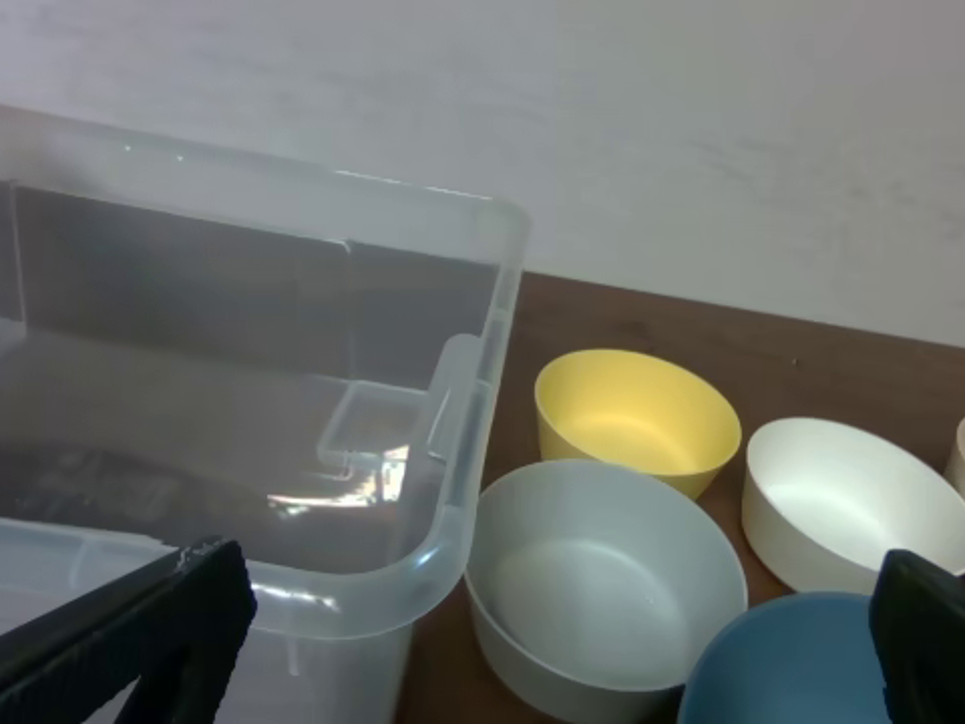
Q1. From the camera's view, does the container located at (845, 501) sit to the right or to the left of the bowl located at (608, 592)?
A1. Right.

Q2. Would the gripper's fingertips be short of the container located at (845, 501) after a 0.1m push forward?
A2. Yes.

